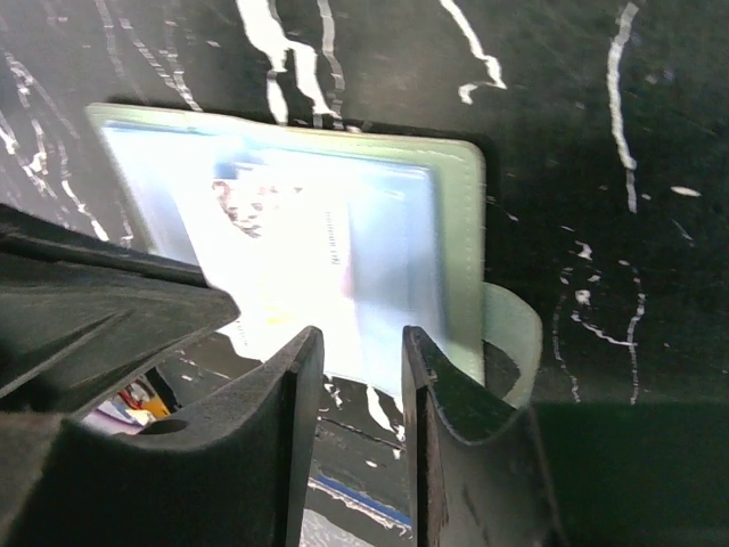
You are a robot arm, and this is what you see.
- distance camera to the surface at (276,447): 0.092 metres
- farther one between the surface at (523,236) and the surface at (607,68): The surface at (523,236)
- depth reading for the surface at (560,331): 0.133 metres
